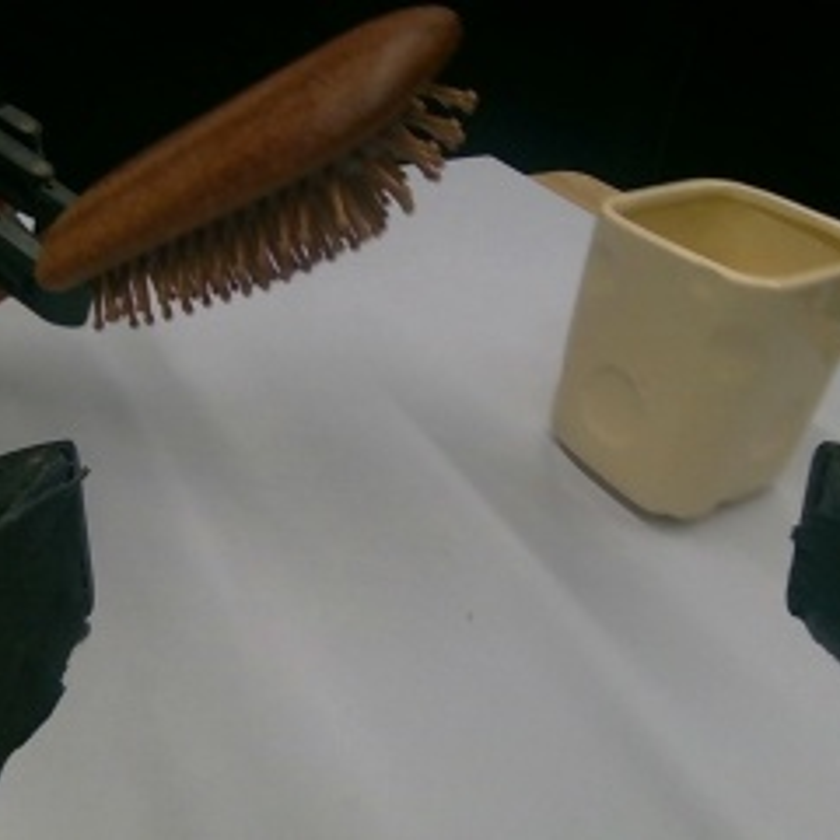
Before the grasp: does the cup fit within a 0.074 m grip aperture?
No.
dist the cup @ column 733, row 278 to the brush @ column 257, row 194?
About 0.150 m.
Estimate depth: the cup.
About 0.241 m.
